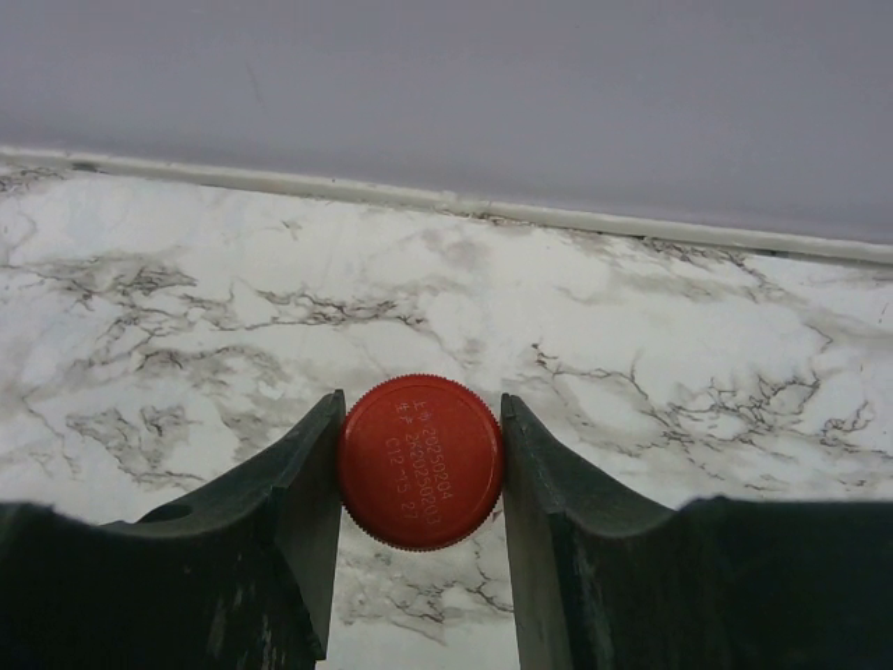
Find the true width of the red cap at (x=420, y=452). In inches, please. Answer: 1.4 in
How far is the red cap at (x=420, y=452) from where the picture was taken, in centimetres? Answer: 12.1 cm
